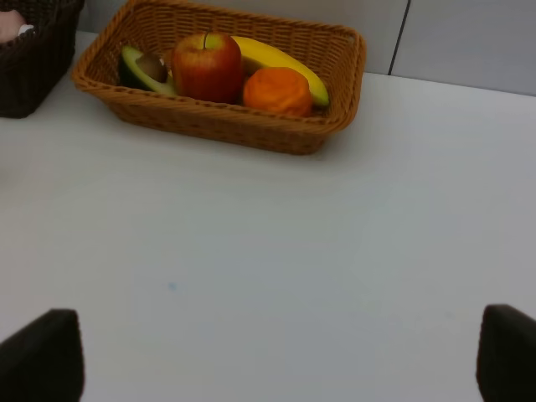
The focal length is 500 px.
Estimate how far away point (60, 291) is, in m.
0.428
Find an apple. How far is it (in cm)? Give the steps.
Location: (207, 67)
Endpoints: (169, 63), (242, 70)
Size in the image = sqrt((242 - 169)^2 + (70 - 63)^2) = 73 px
Physical size: about 7.9 cm
Distance from the camera = focal length * physical size / size in the image = 500 * 7.9 / 73 = 54.1 cm
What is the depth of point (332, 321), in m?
0.423
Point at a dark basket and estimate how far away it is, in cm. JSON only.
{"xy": [33, 58], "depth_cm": 53.1}
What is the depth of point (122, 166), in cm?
53.4
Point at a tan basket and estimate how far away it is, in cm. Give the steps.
Location: (350, 58)
Endpoints: (83, 52), (359, 97)
Size in the image = sqrt((359 - 83)^2 + (97 - 52)^2) = 280 px
Physical size: about 29.6 cm
Distance from the camera = focal length * physical size / size in the image = 500 * 29.6 / 280 = 52.9 cm
